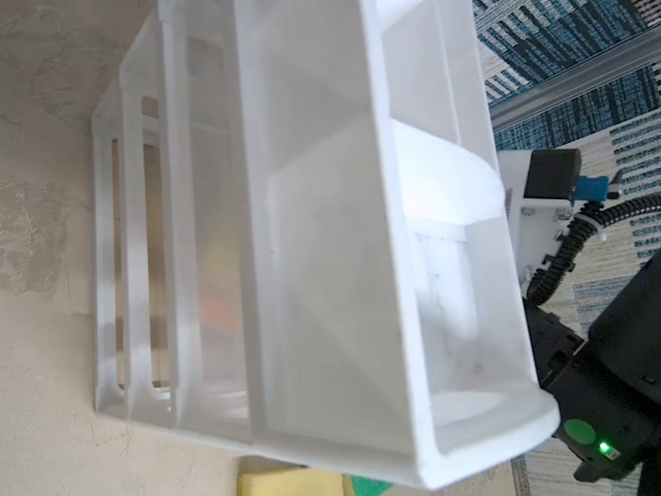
Q1. Tell me how far into the scene point (x=373, y=205) sits, measured from the camera.
A1. 12 cm

Q2. Based on this photo, what's the distance between point (x=26, y=489) and point (x=93, y=313)?
A2. 12 cm

Q3. Is point (x=55, y=127) located more distant from the camera compared to point (x=26, y=489)? (yes/no)
A3. yes

Q4. Which object, point (x=77, y=101) or point (x=370, y=210), has more distance to the camera?
A4. point (x=77, y=101)

Q5. Measure how far point (x=77, y=101) and point (x=370, y=210) are from each other.
A5. 32 cm

Q6. Compute the depth of point (x=93, y=313) in camera coordinates.
A6. 29 cm

